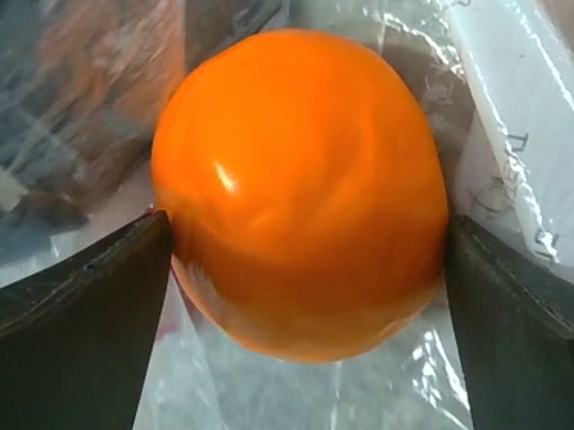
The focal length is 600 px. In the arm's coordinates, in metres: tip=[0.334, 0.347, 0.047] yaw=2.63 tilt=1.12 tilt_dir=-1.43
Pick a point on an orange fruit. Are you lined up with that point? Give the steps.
Orange fruit: pixel (302, 193)
Where the gripper would land if lowered vertically: (304, 230)
Error right in the picture ≈ 0.018 m
Error up in the picture ≈ 0.013 m
Picture right, in the arm's axes = (cos(yaw), sin(yaw)) = (cos(2.63), sin(2.63)) = (-0.872, 0.490)
Picture up, in the arm's axes = (-sin(yaw), cos(yaw)) = (-0.490, -0.872)
Move = error right × picture right + error up × picture up = 0.018 × (-0.872, 0.490) + 0.013 × (-0.490, -0.872) = (-0.022, -0.003) m
Target = tip + move = (0.334, 0.347) + (-0.022, -0.003) = (0.312, 0.344) m
Distance to move = √((-0.022)² + (-0.003)²) = 0.022 m
Lined up (within 0.02 m)? 0.022 ≥ 0.02, so no
